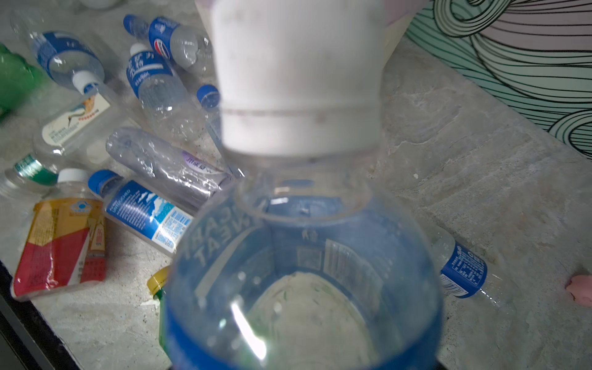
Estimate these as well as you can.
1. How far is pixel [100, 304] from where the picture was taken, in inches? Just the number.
9.9
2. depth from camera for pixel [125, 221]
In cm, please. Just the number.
23.3
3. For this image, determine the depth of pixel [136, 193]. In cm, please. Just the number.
23.9
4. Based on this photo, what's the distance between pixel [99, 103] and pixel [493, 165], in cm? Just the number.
60.2
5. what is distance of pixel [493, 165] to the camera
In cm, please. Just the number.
36.5
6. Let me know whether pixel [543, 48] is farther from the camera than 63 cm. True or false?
false
